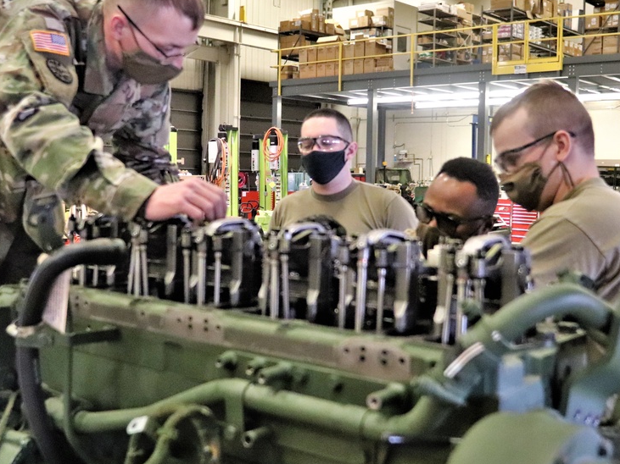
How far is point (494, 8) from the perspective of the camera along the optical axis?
12.7 meters

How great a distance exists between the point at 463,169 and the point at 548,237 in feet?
1.79

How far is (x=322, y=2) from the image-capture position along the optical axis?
748 inches

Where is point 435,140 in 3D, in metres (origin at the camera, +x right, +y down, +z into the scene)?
(3.16, -2.32, 19.05)

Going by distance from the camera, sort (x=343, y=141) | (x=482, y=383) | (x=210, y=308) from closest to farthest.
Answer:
(x=482, y=383)
(x=210, y=308)
(x=343, y=141)

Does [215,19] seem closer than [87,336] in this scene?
No

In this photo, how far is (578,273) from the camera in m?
1.39

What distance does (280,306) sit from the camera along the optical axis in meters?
1.57

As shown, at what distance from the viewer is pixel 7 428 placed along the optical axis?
6.05 ft

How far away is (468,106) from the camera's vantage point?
16.6 meters

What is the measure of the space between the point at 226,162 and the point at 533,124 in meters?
9.96

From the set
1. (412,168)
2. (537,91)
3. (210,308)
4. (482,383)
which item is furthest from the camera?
(412,168)

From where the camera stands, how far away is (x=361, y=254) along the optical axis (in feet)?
4.72

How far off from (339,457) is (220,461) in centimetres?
28

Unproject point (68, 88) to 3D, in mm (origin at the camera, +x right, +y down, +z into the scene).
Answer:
(-624, -371, 1909)

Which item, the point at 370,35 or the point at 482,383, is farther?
the point at 370,35

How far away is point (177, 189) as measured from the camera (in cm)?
168

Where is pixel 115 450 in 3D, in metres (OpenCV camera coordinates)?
(-0.46, 0.52, 1.75)

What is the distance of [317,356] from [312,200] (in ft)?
6.93

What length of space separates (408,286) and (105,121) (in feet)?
4.11

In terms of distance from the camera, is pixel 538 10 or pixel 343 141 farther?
pixel 538 10

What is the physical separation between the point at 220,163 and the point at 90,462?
10.2 metres

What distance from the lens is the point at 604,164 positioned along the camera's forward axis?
472 inches
